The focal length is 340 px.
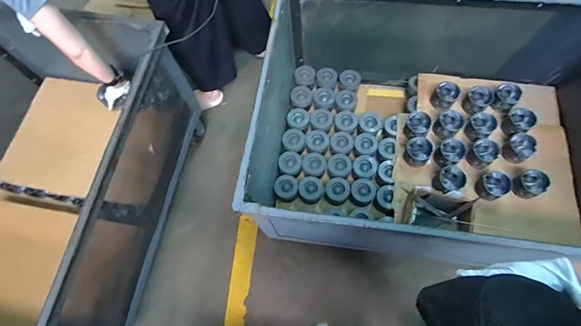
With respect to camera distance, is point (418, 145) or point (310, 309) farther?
point (310, 309)

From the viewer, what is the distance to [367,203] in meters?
1.22

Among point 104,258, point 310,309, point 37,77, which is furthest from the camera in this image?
point 37,77

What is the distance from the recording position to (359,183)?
1224mm

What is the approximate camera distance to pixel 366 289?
1.38 meters

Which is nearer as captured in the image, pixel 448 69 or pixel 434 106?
pixel 434 106

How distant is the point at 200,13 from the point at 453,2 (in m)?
0.82

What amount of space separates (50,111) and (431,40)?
65.42 inches

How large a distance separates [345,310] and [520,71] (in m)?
1.24

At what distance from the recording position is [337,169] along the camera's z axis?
49.26 inches

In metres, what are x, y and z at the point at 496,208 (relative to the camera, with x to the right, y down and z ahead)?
(0.744, 0.164, 1.208)

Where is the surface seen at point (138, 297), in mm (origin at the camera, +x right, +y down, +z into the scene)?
(-564, 499, 1245)

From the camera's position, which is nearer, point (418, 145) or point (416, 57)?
point (418, 145)

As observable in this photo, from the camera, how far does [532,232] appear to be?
114.6 centimetres

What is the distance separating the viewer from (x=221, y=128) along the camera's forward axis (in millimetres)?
1636

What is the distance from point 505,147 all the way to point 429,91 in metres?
0.34

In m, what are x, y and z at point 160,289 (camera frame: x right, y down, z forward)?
(-0.509, 0.498, 1.314)

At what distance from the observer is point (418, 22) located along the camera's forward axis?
1491 millimetres

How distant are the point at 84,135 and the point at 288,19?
96.4cm

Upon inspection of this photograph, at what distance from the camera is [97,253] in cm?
103.9

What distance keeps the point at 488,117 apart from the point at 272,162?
2.579 feet

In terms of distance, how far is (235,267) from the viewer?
141.8 cm

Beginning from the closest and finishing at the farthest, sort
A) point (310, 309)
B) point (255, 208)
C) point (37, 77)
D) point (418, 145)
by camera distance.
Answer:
point (255, 208)
point (418, 145)
point (310, 309)
point (37, 77)
